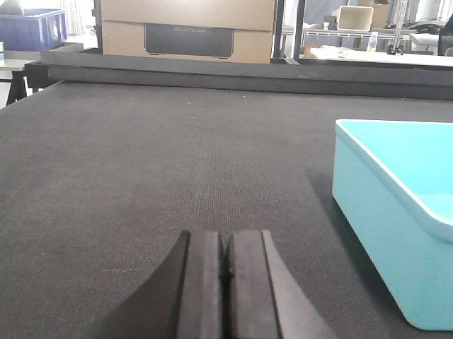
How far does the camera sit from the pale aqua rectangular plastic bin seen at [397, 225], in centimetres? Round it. around 30 cm
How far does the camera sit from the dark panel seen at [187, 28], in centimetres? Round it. around 97 cm
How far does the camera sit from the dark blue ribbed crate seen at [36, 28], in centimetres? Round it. around 152 cm
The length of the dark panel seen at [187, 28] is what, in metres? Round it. around 0.24 m
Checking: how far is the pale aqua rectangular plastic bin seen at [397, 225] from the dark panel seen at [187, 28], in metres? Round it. around 0.81 m
